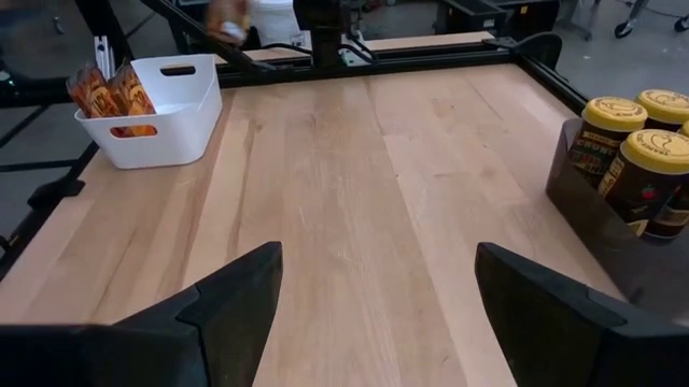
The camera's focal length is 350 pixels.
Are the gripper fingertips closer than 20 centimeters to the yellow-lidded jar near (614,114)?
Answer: no
